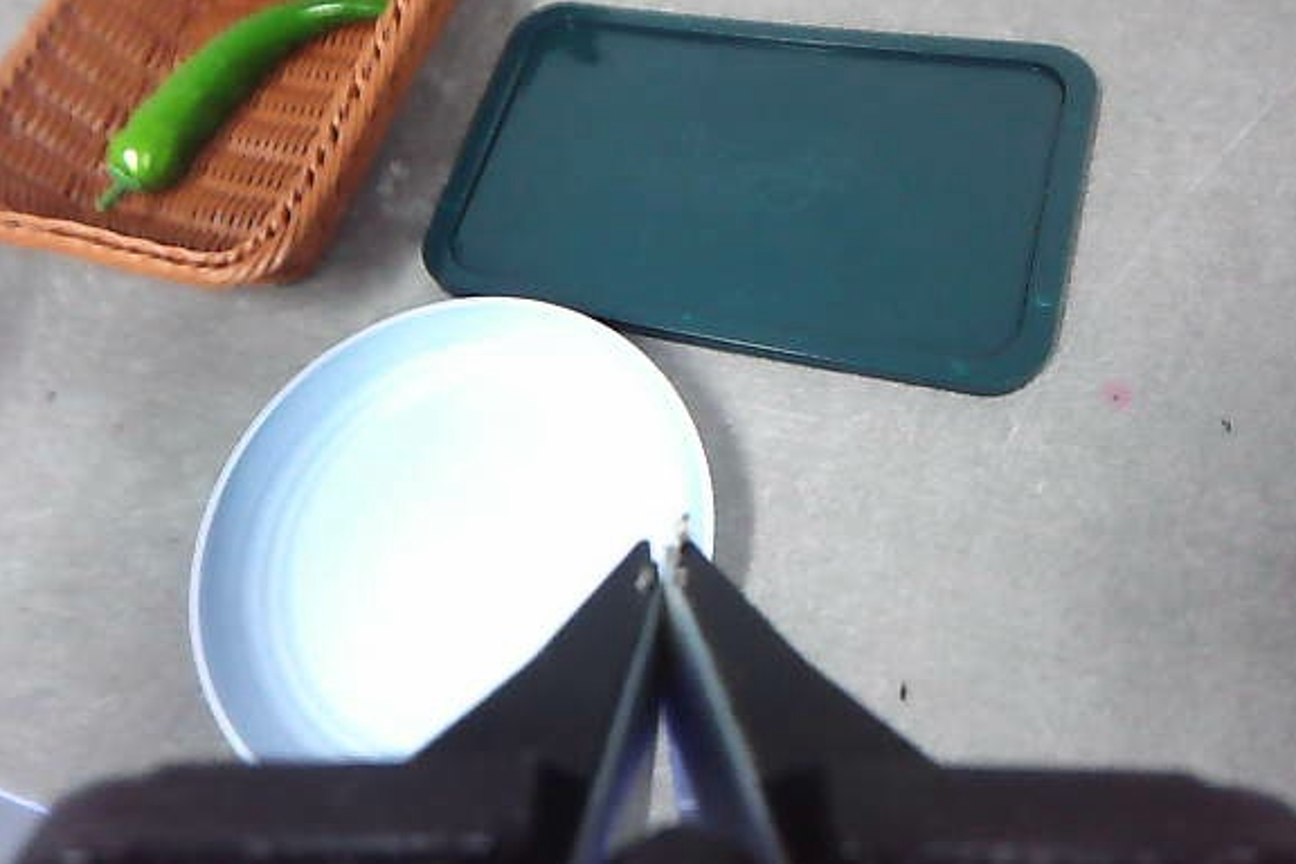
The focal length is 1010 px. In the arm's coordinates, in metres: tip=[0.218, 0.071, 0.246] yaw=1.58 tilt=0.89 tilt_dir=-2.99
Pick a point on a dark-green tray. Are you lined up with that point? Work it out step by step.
Dark-green tray: pixel (770, 196)
Spot straight below the gripper: (768, 790)
Gap right in the image ≈ 0.011 m
Gap up in the image ≈ 0.232 m
Image right, in the arm's axes = (cos(yaw), sin(yaw)) = (cos(1.58), sin(1.58)) = (-0.009, 1.000)
Image up, in the arm's axes = (-sin(yaw), cos(yaw)) = (-1.000, -0.009)
Move = gap right * image right + gap up * image up = 0.011 * (-0.009, 1.000) + 0.232 * (-1.000, -0.009) = (-0.232, 0.009) m
New position = tip + move = (0.218, 0.071) + (-0.232, 0.009) = (-0.014, 0.080) m
Length of the move = sqrt((-0.232)^2 + 0.009^2) = 0.232 m
Lined up (within 0.02 m)? 0.232 >= 0.02, so no
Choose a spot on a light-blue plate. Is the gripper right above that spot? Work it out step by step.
Light-blue plate: pixel (388, 579)
Spot straight below the gripper: (768, 790)
Gap right in the image ≈ -0.144 m
Gap up in the image ≈ 0.076 m
Image right, in the arm's axes = (cos(yaw), sin(yaw)) = (cos(1.58), sin(1.58)) = (-0.009, 1.000)
Image up, in the arm's axes = (-sin(yaw), cos(yaw)) = (-1.000, -0.009)
Move = gap right * image right + gap up * image up = -0.144 * (-0.009, 1.000) + 0.076 * (-1.000, -0.009) = (-0.075, -0.145) m
New position = tip + move = (0.218, 0.071) + (-0.075, -0.145) = (0.143, -0.074) m
Length of the move = sqrt((-0.075)^2 + (-0.145)^2) = 0.163 m
Lined up (within 0.02 m)? 0.163 >= 0.02, so no
